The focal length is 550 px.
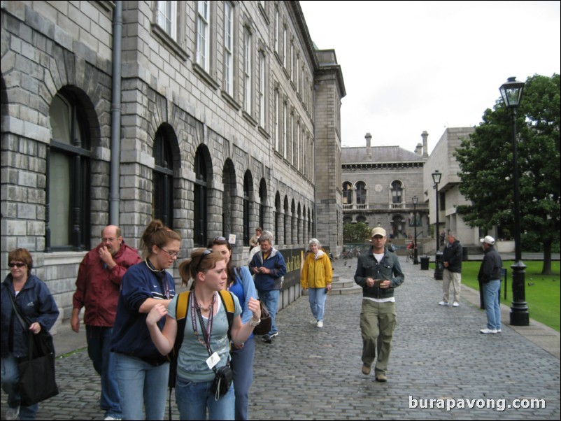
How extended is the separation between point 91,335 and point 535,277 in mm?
24731

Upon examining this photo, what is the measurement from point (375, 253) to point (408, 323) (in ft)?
16.0

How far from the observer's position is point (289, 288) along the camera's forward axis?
14930 mm

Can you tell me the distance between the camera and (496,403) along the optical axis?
584 centimetres

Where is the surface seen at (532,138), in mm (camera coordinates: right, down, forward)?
(12208, -3505, 26406)

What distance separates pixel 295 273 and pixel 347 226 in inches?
2265

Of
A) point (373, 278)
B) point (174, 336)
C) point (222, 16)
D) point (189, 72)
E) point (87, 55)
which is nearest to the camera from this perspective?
point (174, 336)

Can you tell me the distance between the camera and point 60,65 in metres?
9.38

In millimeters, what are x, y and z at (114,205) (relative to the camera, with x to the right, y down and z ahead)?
(-3296, -90, 10820)

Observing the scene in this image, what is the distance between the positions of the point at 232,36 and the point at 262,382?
15.2 m

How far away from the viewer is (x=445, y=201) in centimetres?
6775

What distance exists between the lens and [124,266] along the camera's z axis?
5.23m

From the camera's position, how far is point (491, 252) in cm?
1071

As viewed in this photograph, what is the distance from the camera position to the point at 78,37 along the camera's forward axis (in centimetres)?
1004

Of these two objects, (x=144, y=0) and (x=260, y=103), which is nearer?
(x=144, y=0)

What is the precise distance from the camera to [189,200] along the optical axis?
14.6m

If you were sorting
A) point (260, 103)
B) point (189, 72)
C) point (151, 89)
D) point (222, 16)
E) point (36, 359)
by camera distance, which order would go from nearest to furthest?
point (36, 359), point (151, 89), point (189, 72), point (222, 16), point (260, 103)

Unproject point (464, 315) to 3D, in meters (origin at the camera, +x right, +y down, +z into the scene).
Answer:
(4.35, 2.48, 12.91)

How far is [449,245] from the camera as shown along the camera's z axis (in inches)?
554

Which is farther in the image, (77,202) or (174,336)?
(77,202)

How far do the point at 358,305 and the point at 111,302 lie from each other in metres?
10.5

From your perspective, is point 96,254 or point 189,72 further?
point 189,72

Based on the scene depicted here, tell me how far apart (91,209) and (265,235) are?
3.62m
